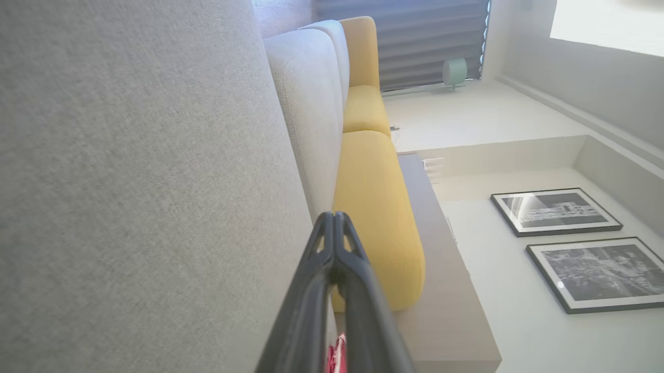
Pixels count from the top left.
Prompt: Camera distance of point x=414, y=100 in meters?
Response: 3.07 m

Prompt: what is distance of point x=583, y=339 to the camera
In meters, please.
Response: 1.00 m

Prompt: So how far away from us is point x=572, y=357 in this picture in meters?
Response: 0.96 m

